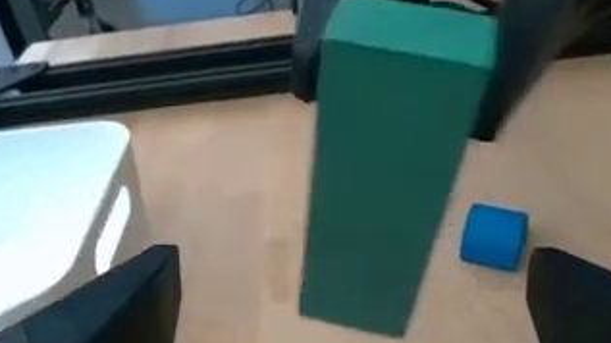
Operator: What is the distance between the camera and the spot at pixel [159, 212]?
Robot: about 41.2cm
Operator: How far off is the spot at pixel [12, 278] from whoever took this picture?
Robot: about 37.4cm
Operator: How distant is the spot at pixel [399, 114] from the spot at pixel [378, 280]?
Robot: about 4.2cm
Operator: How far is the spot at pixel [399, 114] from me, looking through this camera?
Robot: about 9.5cm
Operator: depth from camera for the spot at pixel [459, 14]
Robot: about 9.4cm
